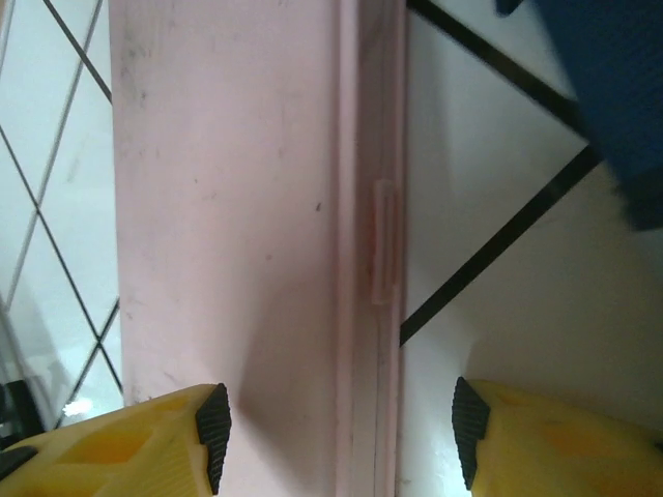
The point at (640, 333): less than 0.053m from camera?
No.

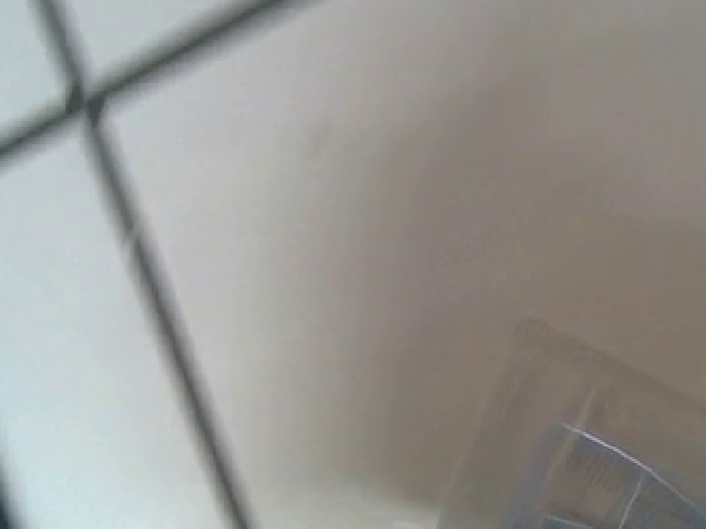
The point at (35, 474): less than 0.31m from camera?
Yes.

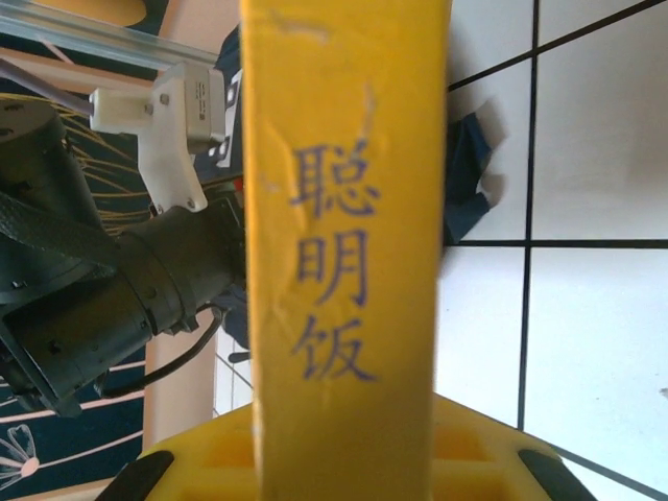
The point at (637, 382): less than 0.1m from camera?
No.

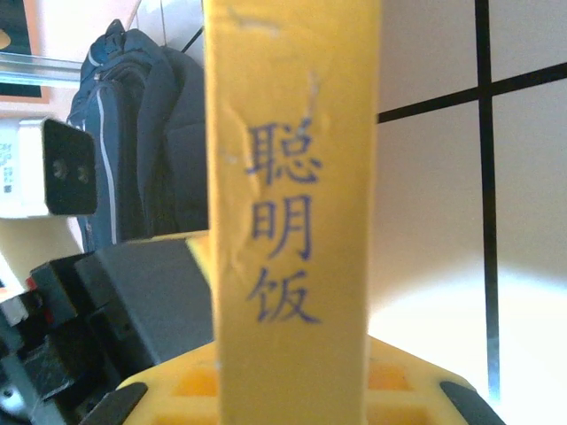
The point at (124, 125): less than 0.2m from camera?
No.

